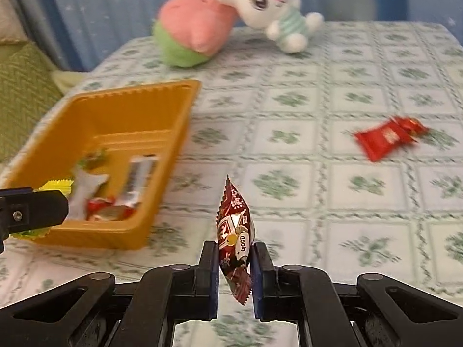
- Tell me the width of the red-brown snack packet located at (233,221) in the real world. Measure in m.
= 0.014
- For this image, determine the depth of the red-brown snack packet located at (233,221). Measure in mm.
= 142
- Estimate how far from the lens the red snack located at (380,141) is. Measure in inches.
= 15.9
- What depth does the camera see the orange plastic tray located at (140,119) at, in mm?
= 526
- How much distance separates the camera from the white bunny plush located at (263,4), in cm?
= 61.0
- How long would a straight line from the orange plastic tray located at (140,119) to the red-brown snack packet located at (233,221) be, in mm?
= 417
